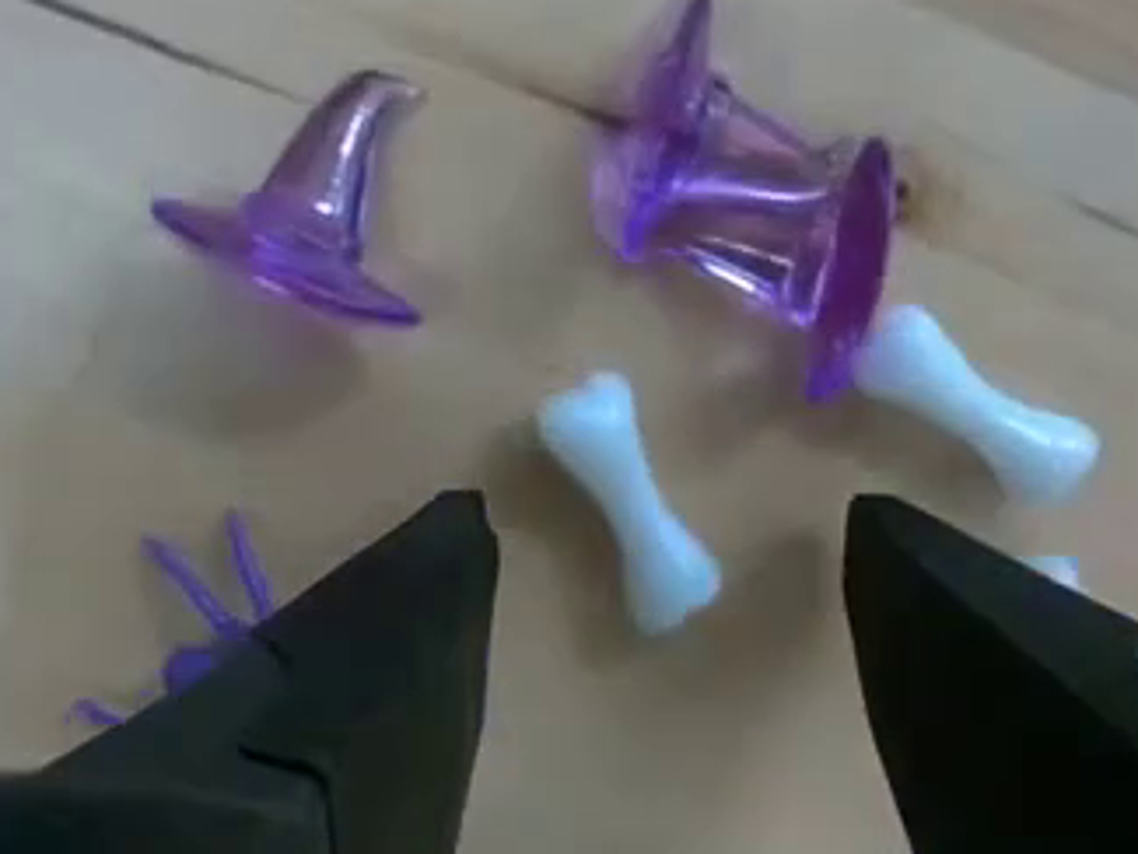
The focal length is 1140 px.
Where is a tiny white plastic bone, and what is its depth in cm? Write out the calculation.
Location: (586, 418)
Opposite edges: (574, 389), (687, 614)
Span in pixels = sqrt((687 - 574)**2 + (614 - 389)**2) = 252 px
True span ~ 2.5 cm
Depth = focal length * true span / span in pixels = 1140 * 2.5 / 252 = 11.3 cm
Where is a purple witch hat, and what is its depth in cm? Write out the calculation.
Location: (719, 194)
Opposite edges: (624, 92), (881, 281)
Span in pixels = sqrt((881 - 624)**2 + (281 - 92)**2) = 319 px
True span ~ 2.9 cm
Depth = focal length * true span / span in pixels = 1140 * 2.9 / 319 = 10.4 cm
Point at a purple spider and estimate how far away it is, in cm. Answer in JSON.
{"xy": [173, 568], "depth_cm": 10.4}
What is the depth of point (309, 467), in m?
0.104
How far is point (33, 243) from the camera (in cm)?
9.9
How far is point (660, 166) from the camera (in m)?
0.103
